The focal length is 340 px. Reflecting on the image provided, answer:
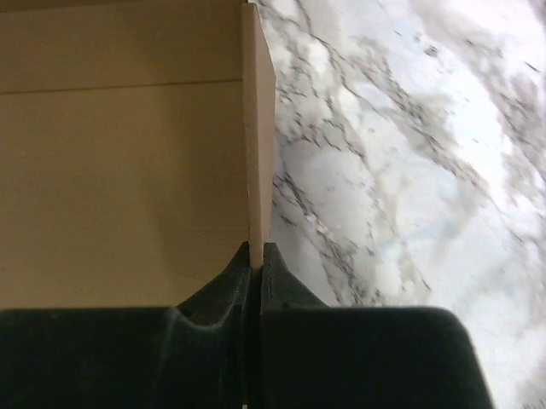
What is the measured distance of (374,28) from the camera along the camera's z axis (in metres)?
0.217

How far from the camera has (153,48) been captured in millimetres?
162

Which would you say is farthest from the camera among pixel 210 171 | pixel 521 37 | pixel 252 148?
pixel 521 37

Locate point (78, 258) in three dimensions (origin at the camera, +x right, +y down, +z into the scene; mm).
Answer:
(-115, 30, 193)

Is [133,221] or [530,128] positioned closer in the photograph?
[133,221]

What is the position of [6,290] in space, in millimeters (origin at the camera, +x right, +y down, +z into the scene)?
(-165, 51, 202)

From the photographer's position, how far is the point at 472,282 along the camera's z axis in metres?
0.221

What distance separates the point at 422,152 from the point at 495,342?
137 mm

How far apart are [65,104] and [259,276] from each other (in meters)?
0.162

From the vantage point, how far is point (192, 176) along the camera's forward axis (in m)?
0.183

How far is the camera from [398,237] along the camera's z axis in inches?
8.72

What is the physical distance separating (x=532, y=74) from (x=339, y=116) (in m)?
0.128

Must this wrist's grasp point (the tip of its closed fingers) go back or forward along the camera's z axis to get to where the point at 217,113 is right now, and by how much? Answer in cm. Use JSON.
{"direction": "forward", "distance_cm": 3.1}

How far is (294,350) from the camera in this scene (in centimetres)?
3.0

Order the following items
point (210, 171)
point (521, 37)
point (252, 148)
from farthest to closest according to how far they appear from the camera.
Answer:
1. point (521, 37)
2. point (210, 171)
3. point (252, 148)

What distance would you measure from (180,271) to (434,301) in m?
0.166

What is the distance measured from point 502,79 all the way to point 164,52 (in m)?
0.209

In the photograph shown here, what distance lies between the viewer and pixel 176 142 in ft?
0.599

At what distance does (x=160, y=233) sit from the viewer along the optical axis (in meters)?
0.186

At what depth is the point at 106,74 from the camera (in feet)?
0.577

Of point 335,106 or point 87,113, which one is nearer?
point 87,113

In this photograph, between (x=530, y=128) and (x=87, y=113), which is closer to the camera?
(x=87, y=113)

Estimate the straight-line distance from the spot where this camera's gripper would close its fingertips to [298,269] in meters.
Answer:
0.082

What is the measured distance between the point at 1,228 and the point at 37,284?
0.131 feet

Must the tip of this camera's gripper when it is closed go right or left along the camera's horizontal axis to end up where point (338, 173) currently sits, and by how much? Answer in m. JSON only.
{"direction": "right", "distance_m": 0.047}

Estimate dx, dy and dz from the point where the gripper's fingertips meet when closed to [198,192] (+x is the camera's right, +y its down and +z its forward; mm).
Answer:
(-36, -27, 34)

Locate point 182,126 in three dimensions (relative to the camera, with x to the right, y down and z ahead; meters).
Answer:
(-0.050, -0.044, 0.182)
